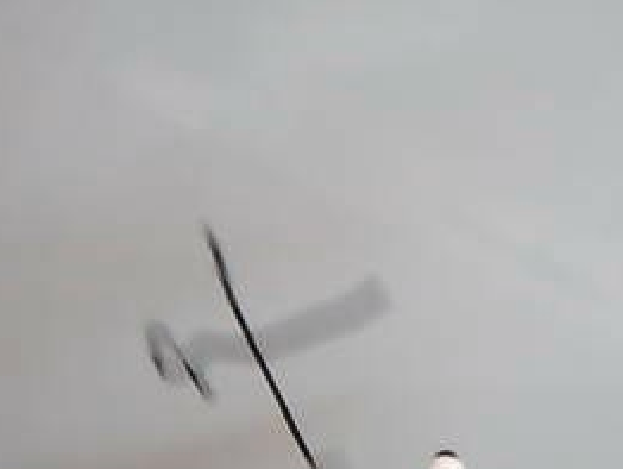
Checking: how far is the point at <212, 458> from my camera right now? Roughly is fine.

309 mm

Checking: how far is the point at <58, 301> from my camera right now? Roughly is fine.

323 mm

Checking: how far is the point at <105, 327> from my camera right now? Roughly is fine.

316 mm

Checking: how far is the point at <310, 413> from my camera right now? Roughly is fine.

292 mm

